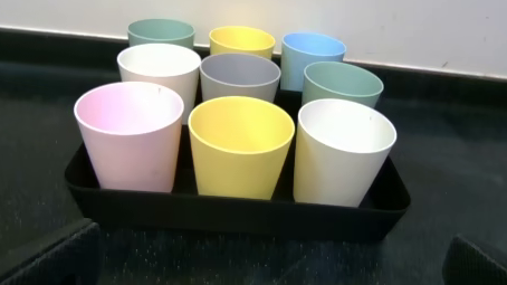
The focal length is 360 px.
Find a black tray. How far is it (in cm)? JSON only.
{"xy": [181, 210], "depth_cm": 26.2}
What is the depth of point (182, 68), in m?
0.353
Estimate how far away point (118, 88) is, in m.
0.276
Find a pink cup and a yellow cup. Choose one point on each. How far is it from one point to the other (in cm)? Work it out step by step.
Pink cup: pixel (130, 111), depth ≈ 28.4 cm
Yellow cup: pixel (241, 126), depth ≈ 28.7 cm
Difference across the image ≈ 8.9 cm
Depth difference = 28.7 - 28.4 = 0.3 cm
Straight-line distance = √(difference across the image² + depth difference²) = √(8.9² + 0.3²) = 8.9 cm
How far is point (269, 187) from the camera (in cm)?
26.4
